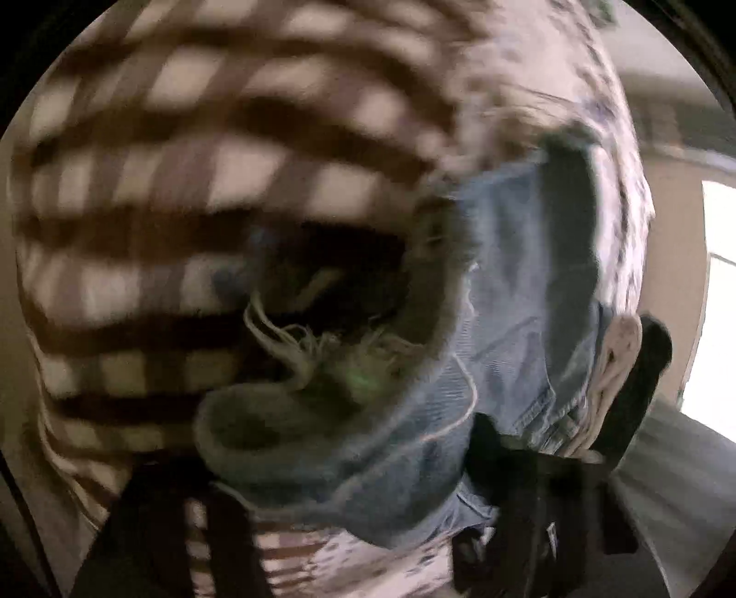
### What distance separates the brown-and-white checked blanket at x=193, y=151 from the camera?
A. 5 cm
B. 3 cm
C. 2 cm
A. 5 cm

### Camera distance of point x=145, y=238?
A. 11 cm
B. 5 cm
B. 5 cm

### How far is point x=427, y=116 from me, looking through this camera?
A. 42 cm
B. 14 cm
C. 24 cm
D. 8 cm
D. 8 cm

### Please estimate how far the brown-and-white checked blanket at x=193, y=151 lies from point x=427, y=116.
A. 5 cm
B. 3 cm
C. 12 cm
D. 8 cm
D. 8 cm

